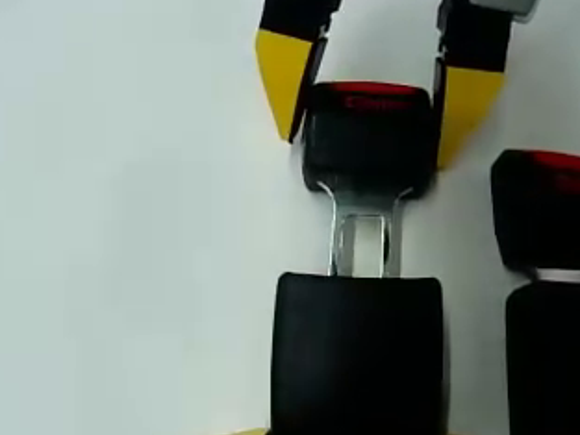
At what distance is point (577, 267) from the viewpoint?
4.39 inches

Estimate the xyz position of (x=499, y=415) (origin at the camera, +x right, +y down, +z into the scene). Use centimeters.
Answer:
(7.1, 6.8, 10.8)

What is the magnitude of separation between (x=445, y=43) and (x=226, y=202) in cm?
10.4

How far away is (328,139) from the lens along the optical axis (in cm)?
14.2

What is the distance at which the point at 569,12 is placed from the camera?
0.198 m

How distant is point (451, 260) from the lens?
0.136 metres

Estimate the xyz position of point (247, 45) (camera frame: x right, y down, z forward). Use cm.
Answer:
(-2.6, -9.6, 20.2)

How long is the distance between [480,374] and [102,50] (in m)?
0.279

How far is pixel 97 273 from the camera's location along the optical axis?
0.506 feet

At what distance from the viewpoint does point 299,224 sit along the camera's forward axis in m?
0.151

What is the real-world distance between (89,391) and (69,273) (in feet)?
0.176

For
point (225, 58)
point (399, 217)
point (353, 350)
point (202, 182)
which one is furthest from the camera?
point (225, 58)

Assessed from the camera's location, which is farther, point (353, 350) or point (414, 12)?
point (414, 12)

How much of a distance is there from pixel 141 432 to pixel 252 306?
0.066m

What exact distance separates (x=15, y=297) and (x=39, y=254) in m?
0.025

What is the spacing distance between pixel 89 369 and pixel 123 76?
0.528 feet

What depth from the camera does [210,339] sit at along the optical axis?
0.136 meters

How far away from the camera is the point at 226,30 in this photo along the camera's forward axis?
0.693 feet

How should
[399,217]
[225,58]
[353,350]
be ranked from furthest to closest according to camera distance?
1. [225,58]
2. [399,217]
3. [353,350]

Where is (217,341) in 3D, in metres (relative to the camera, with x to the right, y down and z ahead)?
(-0.027, 0.044, 0.135)

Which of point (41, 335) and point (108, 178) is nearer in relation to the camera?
point (41, 335)

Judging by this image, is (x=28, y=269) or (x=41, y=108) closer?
(x=28, y=269)

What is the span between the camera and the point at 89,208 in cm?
17.0
